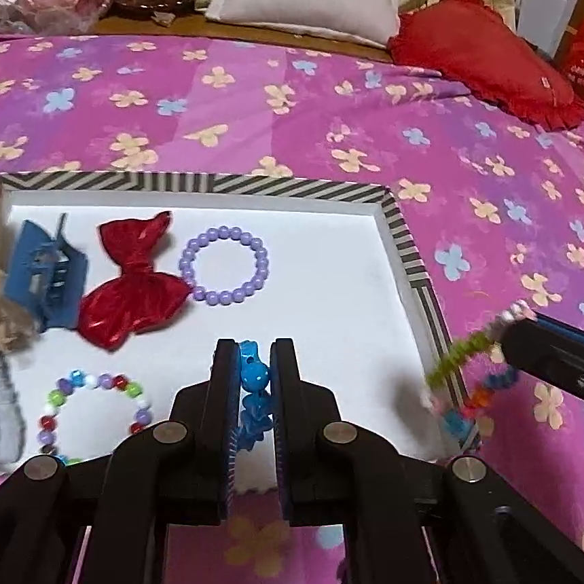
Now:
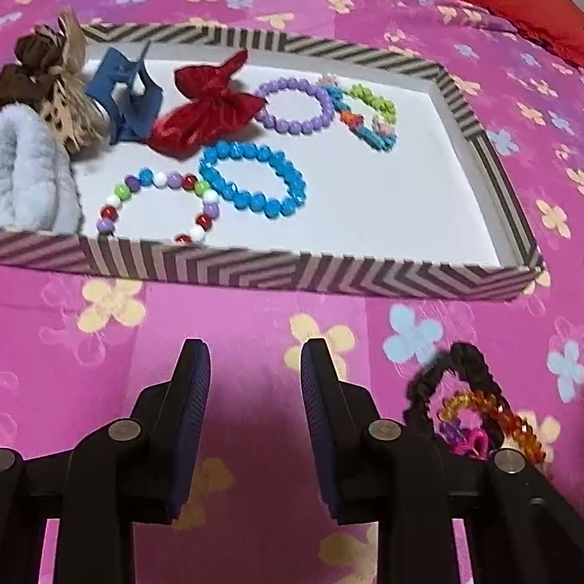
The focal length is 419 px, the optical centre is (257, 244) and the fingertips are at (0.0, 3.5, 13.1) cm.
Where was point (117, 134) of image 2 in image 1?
[43, 323]
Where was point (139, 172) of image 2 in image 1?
[70, 374]
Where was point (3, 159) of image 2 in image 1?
out of view
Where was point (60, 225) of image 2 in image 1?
[3, 451]
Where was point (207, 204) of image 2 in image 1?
[139, 411]
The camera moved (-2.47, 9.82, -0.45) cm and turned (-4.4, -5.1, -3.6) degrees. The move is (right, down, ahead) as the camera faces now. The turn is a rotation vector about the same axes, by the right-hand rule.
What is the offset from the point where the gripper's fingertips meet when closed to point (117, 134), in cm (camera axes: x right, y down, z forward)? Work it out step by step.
Same point in image 1: (43, 323)
Lens distortion: too large to triangulate
Depth by eye ~ 26.2 cm
Right of the camera ~ -9.4 cm
Down from the camera ~ -7.4 cm
Offset = (right, down, depth) - fingertips = (-9.4, -7.4, 26.2) - (0.0, 3.5, 13.1) = (-9.4, -10.9, 13.1) cm
Between the fingers? no
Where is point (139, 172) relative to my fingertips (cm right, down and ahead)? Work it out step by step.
Same point in image 1: (70, 374)
Lens distortion: too large to triangulate
Depth by eye ~ 24.7 cm
Right of the camera ~ -7.2 cm
Down from the camera ~ -4.4 cm
Offset = (right, down, depth) - fingertips = (-7.2, -4.4, 24.7) - (0.0, 3.5, 13.1) = (-7.2, -7.9, 11.6) cm
Between the fingers? no
